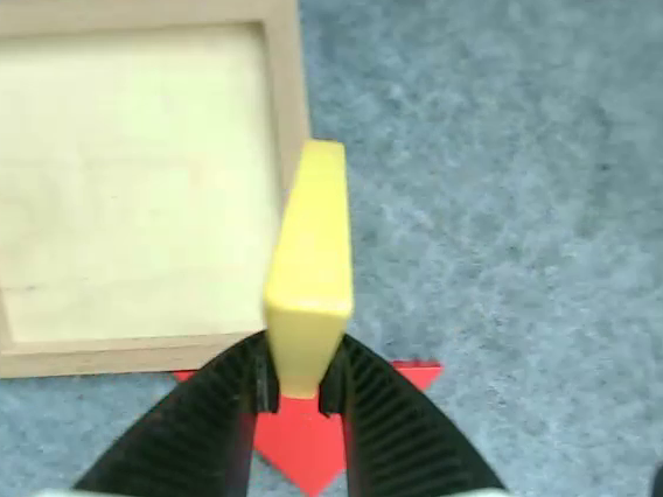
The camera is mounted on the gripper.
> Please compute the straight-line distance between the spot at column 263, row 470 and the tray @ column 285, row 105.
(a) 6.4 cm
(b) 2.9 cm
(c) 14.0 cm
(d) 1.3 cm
c
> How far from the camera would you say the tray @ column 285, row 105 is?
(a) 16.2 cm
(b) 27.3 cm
a
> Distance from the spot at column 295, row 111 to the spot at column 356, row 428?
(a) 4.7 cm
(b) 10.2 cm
b
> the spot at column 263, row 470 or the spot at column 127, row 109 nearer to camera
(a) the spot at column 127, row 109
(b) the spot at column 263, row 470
a
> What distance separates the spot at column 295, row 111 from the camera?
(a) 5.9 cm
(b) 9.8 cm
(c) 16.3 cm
c
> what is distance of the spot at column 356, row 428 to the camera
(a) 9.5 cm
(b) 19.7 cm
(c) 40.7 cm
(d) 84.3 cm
a
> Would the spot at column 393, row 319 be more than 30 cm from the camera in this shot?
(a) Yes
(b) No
b
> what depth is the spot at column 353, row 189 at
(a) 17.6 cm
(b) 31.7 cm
a
